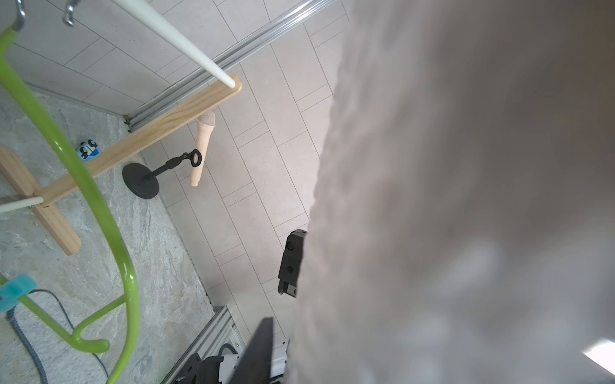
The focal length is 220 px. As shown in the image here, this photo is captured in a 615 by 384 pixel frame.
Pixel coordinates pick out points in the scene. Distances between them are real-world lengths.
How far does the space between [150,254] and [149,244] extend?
29 mm

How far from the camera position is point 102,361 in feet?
1.320

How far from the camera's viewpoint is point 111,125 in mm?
652

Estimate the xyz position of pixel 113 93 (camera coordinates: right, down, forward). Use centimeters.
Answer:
(-55.5, -30.4, 64.5)

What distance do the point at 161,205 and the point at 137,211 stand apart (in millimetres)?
96

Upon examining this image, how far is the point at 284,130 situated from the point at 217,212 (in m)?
0.363

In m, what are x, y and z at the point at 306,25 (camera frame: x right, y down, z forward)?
(0.025, -0.533, 0.693)

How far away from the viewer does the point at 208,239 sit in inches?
31.33

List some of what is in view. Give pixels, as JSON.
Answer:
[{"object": "lime-green hanger", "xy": [131, 282]}]

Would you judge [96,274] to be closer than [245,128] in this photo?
Yes

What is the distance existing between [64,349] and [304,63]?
85.6 cm

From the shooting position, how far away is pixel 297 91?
71.8cm

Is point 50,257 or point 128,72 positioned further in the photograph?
point 128,72

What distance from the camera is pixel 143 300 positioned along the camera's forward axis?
0.534 m

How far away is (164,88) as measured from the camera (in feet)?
2.389

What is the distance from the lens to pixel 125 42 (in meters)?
0.529

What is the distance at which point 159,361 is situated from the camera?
509 mm

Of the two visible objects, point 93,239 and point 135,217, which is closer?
point 93,239
